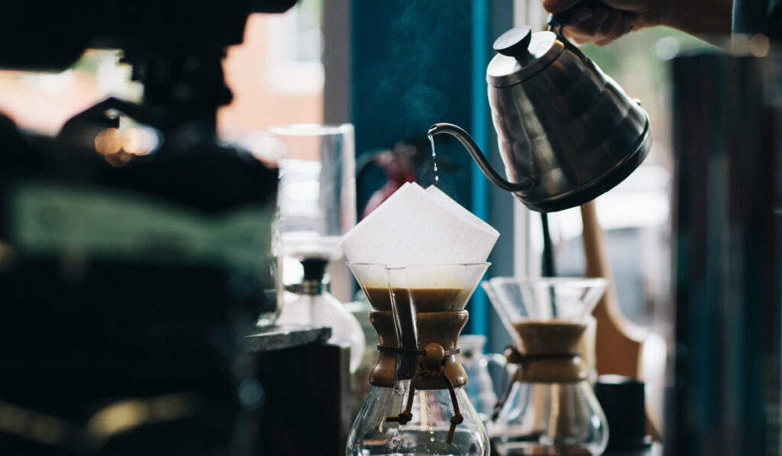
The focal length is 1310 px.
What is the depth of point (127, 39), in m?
0.922
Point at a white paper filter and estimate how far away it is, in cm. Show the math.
Pixel: (420, 231)
Opposite edges: (344, 236), (495, 230)
Size in the image = sqrt((495 - 344)^2 + (236 - 230)^2) = 151 px
True size ≈ 14.2 cm
Distance from the camera = focal length * true size / size in the image = 1310 * 14.2 / 151 = 123.2 cm
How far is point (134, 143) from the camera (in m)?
0.914
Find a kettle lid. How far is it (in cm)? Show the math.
Pixel: (521, 56)
Opposite edges: (486, 74), (557, 36)
Size in the image = sqrt((557 - 486)^2 + (74 - 36)^2) = 81 px
True size ≈ 8.3 cm
Distance from the camera = focal length * true size / size in the image = 1310 * 8.3 / 81 = 134.2 cm
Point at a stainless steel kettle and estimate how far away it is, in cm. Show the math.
Pixel: (557, 123)
Opposite edges: (494, 41), (610, 189)
Size in the image = sqrt((610 - 494)^2 + (189 - 41)^2) = 188 px
True size ≈ 19.2 cm
Distance from the camera = focal length * true size / size in the image = 1310 * 19.2 / 188 = 133.8 cm
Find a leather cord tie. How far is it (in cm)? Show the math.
Pixel: (428, 371)
Opposite edges: (421, 350), (448, 443)
Size in the image = sqrt((448 - 421)^2 + (443 - 350)^2) = 97 px
True size ≈ 8.8 cm
Distance from the camera = focal length * true size / size in the image = 1310 * 8.8 / 97 = 118.8 cm
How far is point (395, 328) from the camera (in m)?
1.223
